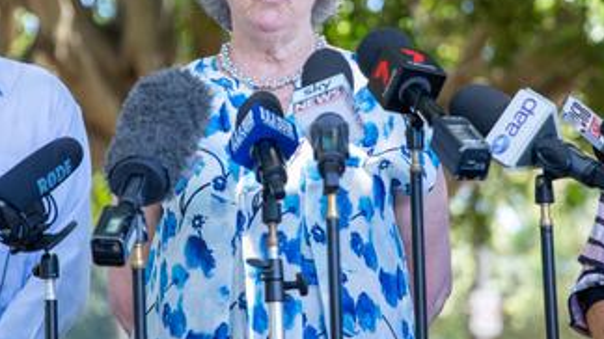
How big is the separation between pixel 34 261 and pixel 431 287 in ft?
3.49

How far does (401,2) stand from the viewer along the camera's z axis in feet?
40.6

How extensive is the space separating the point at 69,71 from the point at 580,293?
415 inches

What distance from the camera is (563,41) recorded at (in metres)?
14.4

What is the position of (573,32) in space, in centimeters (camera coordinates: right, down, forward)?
(241, -122, 1433)

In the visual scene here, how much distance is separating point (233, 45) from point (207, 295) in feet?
2.20

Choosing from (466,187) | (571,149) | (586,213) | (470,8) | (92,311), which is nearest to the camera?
(571,149)

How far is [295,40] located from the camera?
406 centimetres

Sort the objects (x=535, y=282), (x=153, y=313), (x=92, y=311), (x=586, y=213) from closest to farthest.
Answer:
(x=153, y=313) < (x=586, y=213) < (x=535, y=282) < (x=92, y=311)

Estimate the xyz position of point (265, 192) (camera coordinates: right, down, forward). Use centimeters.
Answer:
(-7, 5, 329)

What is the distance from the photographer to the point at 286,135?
3.36 m

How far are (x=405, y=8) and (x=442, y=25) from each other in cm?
354

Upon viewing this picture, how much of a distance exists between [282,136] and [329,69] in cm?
23

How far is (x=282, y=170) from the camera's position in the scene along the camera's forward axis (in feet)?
10.7

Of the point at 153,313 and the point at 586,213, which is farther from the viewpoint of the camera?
the point at 586,213

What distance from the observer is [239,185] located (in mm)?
3904

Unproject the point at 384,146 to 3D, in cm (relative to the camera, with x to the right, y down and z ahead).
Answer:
(21, -6, 398)

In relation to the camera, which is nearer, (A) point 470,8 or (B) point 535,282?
(A) point 470,8

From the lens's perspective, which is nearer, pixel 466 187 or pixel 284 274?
pixel 284 274

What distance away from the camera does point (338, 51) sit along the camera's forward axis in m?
3.75

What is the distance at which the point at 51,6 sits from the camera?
47.6 ft

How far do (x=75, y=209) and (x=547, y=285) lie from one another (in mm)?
1410

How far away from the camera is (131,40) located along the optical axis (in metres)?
15.0
